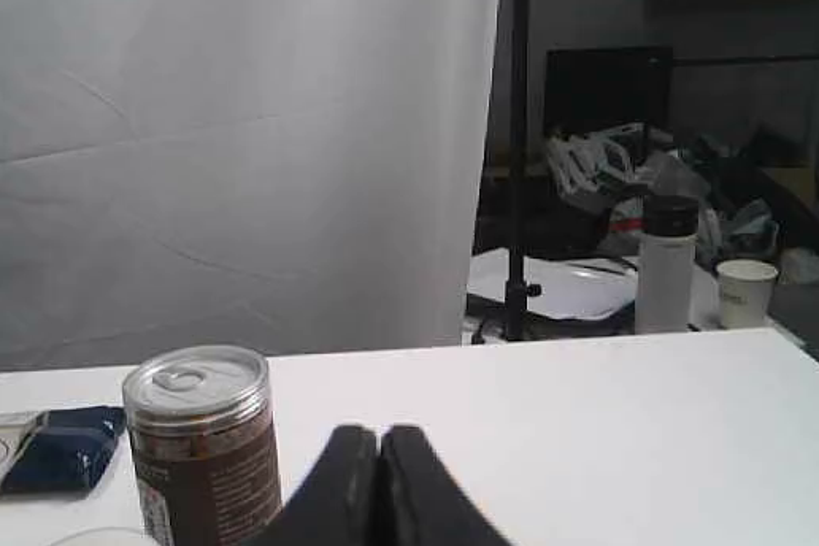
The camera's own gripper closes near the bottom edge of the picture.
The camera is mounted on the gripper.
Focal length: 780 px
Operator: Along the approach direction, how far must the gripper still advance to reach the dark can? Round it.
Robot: Approximately 23 cm.
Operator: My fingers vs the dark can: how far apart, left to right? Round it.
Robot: I'd say 8 cm left.
